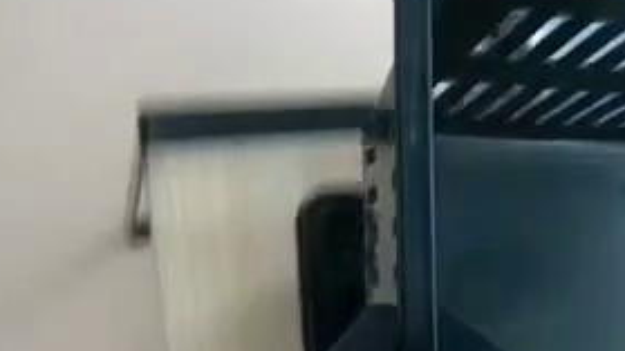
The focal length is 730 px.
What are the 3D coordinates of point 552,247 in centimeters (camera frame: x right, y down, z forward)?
(6.4, 1.9, 18.9)

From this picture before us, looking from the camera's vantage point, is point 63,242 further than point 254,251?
Yes

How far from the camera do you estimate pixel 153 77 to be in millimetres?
390

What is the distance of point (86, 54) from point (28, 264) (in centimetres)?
11.1

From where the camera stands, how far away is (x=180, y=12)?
40.4 cm

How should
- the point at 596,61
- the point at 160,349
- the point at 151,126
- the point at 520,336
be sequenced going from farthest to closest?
the point at 160,349 → the point at 151,126 → the point at 520,336 → the point at 596,61

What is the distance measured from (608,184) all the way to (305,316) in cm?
9.5

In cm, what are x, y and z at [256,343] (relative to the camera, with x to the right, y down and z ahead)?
(-1.7, 5.2, 22.4)

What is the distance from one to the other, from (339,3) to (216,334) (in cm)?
26.1

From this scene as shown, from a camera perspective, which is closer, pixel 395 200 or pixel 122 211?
pixel 395 200

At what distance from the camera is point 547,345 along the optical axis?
18.3cm

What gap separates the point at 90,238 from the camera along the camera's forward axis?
1.178 ft

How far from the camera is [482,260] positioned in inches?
7.18

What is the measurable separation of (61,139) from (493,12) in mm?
289

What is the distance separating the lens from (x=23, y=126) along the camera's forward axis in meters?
0.36

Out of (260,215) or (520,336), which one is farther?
(260,215)

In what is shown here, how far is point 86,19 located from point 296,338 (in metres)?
0.24

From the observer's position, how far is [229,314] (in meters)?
0.22

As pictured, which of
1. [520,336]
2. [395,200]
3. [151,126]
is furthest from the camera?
[151,126]

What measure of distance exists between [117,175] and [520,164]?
0.24 metres

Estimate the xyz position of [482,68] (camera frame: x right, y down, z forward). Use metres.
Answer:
(0.035, -0.022, 0.147)

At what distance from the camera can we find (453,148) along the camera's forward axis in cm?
18.6

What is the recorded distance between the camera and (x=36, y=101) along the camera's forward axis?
0.37m
